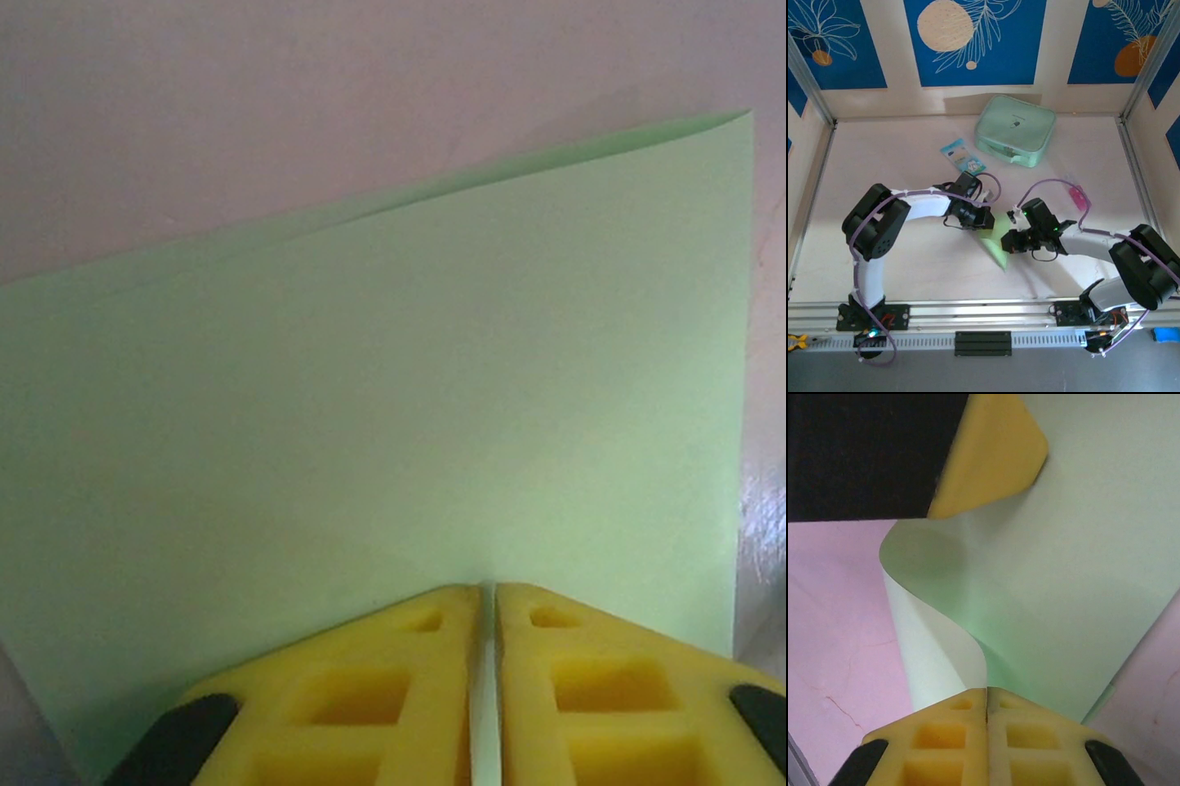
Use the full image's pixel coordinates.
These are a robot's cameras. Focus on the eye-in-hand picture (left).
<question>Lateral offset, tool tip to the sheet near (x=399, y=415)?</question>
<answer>0.9 cm left to line up with the sheet near (x=399, y=415).</answer>
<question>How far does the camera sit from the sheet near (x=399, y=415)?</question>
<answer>7.8 cm, roughly.</answer>
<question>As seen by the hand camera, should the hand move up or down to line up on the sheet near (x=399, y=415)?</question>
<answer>Camera frame says up.</answer>
